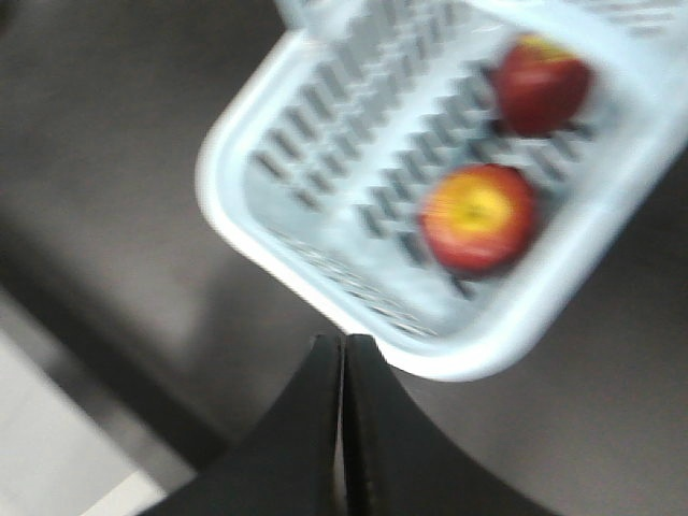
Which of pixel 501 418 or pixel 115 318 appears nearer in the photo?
pixel 501 418

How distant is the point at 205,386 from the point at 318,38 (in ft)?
0.903

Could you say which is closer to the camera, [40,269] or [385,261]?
[385,261]

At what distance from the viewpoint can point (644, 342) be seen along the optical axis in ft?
1.190

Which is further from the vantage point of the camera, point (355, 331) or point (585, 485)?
point (585, 485)

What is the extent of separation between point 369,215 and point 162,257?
0.188 meters

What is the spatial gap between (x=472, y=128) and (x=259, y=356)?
0.245 metres

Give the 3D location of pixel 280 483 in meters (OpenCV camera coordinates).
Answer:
(-0.008, 0.029, 0.064)

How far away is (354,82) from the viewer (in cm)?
35.1

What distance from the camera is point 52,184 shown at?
0.513 m

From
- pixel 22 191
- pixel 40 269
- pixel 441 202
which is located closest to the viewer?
pixel 441 202

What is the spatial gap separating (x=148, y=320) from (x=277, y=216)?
0.605 ft

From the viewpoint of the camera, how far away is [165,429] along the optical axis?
37.2 centimetres

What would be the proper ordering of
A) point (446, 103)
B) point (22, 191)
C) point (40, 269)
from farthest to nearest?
point (22, 191) > point (40, 269) > point (446, 103)

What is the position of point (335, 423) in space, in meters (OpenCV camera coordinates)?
(-0.002, 0.030, 0.089)

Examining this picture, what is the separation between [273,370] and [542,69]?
0.287 m

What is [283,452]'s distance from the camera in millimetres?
73

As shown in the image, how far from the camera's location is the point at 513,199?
0.332m

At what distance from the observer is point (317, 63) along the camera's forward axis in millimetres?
314

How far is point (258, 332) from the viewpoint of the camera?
427 mm

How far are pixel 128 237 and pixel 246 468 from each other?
0.451 metres

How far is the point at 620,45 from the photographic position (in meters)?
0.232

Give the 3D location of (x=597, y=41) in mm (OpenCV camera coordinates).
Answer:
(106, -86, 233)
